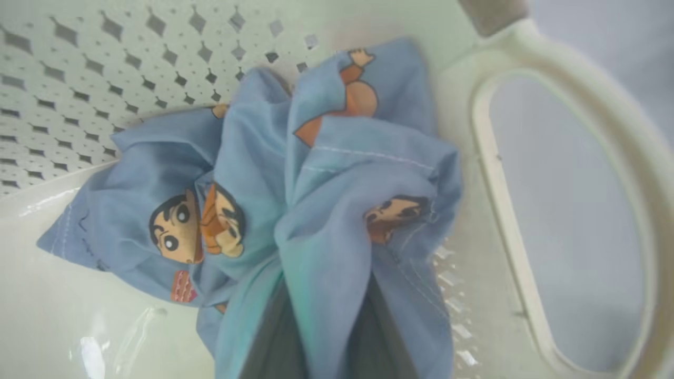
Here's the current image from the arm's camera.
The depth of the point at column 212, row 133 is 13 centimetres.
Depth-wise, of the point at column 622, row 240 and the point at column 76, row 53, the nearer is the point at column 76, row 53.
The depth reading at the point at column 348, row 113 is 8 centimetres.
